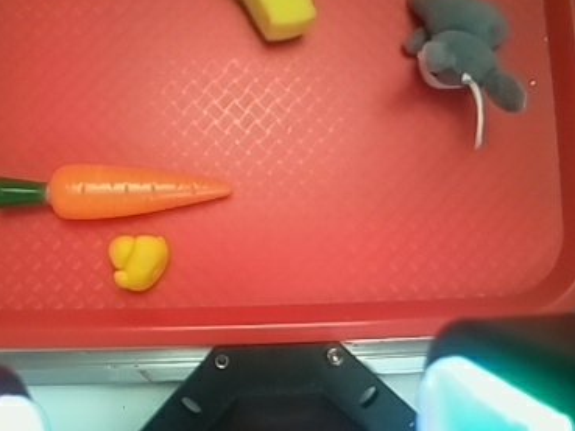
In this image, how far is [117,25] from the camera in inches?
11.44

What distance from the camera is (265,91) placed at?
29.7 centimetres

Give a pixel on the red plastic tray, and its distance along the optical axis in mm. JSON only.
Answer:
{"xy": [236, 299], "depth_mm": 289}

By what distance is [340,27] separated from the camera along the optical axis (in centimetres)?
30.3

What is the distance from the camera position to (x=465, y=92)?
12.16 inches

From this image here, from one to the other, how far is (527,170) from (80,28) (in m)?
0.276

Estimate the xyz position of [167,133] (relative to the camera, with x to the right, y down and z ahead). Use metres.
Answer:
(-0.068, -0.047, 0.290)

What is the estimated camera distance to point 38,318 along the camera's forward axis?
274 millimetres

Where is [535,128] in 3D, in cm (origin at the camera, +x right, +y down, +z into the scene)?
(14.8, -5.2, 31.3)

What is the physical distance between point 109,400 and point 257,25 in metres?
0.236

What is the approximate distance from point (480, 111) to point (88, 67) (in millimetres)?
220

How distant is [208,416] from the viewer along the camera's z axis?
0.262 meters

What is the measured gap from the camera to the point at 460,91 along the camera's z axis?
0.309 metres

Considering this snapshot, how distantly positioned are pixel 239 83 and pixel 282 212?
0.258 feet

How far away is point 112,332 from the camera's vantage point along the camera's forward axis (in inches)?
10.66
